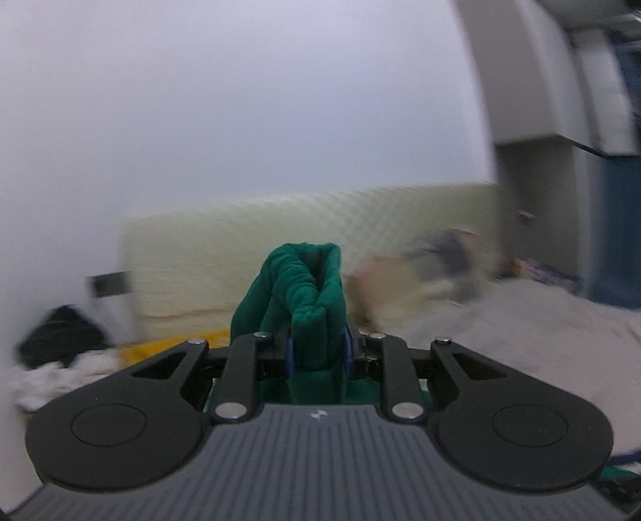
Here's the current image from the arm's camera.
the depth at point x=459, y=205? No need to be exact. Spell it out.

one hundred thirty-nine centimetres

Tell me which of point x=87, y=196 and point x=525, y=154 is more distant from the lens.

point x=525, y=154

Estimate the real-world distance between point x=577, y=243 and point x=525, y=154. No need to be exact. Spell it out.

sixty-nine centimetres

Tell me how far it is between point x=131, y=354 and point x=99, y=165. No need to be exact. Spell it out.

seventy-six centimetres

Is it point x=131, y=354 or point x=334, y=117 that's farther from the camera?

point x=334, y=117

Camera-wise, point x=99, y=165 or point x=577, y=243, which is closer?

point x=99, y=165

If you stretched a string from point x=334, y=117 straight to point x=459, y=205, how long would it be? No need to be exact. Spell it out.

seventy-five centimetres

